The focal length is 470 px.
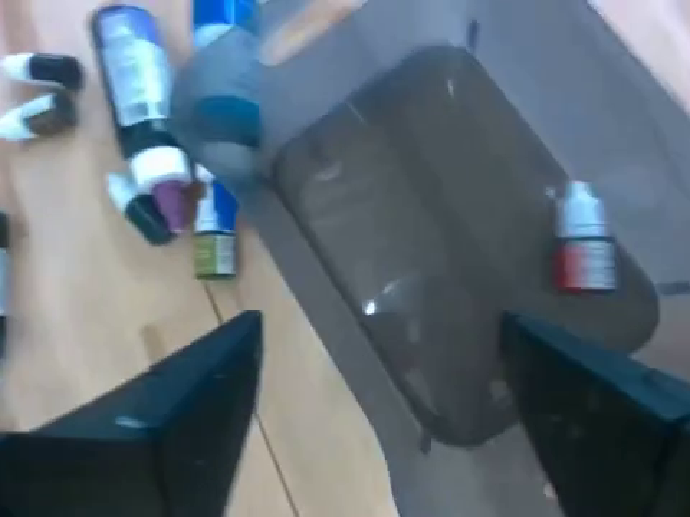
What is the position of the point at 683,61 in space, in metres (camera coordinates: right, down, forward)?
(0.157, -0.092, 0.214)

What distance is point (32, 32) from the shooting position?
290 mm

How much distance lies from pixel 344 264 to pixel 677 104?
0.17 m

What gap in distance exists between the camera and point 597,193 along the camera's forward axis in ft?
0.69

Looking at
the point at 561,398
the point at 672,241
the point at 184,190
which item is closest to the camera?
the point at 561,398

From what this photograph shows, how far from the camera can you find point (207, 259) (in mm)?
230

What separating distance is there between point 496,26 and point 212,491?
24.0 cm

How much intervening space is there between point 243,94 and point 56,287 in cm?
15.8

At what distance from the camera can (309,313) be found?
23.6 centimetres

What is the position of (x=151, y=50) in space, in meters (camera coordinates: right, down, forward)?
(-0.099, -0.106, 0.239)

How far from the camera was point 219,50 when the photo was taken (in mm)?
223

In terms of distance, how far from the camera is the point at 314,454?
22.8 cm

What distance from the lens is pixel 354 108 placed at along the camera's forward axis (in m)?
0.24

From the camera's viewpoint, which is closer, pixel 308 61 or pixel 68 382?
pixel 308 61

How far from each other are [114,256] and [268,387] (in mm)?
114

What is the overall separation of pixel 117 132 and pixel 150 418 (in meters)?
0.21

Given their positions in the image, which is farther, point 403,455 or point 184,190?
point 184,190

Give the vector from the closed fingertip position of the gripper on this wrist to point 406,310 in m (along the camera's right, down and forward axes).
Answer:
(0.018, 0.007, 0.115)

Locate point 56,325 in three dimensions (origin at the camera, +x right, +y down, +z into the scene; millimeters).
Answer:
(-163, 38, 264)

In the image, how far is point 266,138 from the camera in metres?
0.24

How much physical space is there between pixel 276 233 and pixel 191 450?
18.2 cm

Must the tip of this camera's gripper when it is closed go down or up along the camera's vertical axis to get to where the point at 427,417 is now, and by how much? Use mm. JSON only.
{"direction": "down", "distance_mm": 56}

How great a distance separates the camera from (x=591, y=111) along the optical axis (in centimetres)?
21.7

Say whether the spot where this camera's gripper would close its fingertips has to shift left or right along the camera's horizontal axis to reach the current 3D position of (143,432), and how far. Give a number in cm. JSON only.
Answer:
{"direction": "left", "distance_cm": 3.6}

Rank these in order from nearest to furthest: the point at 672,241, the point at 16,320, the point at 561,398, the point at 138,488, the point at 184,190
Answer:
the point at 138,488 < the point at 561,398 < the point at 672,241 < the point at 184,190 < the point at 16,320

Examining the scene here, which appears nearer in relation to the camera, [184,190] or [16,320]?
[184,190]

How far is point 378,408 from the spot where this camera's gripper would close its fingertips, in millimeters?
127
